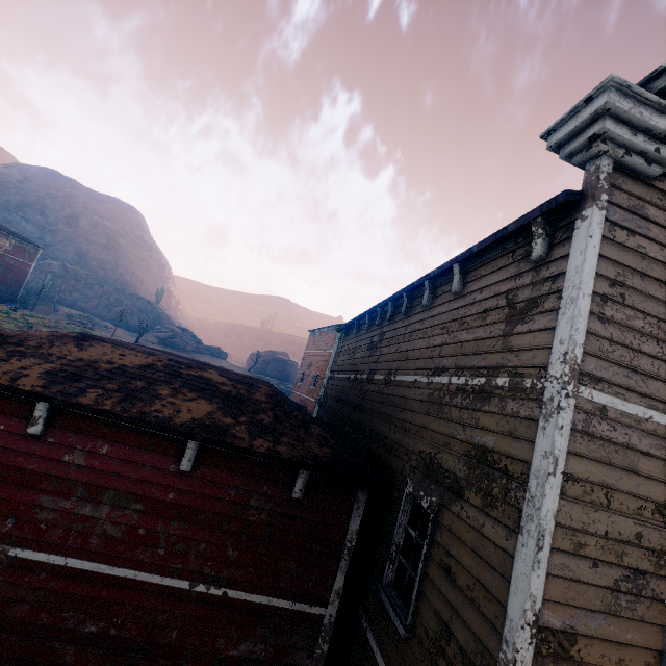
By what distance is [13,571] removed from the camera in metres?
4.55

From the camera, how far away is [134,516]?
4.91 meters

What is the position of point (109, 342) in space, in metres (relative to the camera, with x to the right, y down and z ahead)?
(-4.58, 0.20, 6.83)

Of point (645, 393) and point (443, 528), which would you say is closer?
point (645, 393)

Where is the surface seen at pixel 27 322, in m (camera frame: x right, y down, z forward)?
(-26.84, -0.96, 29.27)

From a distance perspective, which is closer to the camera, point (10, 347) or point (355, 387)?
point (10, 347)

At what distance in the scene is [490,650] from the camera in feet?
9.97

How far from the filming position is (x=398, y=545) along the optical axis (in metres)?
5.13

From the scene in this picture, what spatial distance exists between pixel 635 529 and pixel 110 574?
647 centimetres

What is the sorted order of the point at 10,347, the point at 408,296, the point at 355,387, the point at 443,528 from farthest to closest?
the point at 355,387, the point at 408,296, the point at 10,347, the point at 443,528

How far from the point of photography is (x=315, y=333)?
3148cm

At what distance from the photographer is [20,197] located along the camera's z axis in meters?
62.8

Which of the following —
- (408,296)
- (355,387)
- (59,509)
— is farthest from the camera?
(355,387)

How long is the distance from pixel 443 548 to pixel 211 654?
152 inches

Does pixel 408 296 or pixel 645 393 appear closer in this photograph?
pixel 645 393

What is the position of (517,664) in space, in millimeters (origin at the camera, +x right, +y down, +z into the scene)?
(1549, 2780, 2793)

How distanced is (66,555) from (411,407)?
5671mm

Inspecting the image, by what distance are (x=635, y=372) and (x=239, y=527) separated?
18.2ft

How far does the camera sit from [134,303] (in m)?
56.9

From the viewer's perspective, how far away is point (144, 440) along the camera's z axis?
5051 mm

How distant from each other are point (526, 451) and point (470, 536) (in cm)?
121

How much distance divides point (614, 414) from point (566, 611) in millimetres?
1847

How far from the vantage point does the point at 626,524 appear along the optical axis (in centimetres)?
318
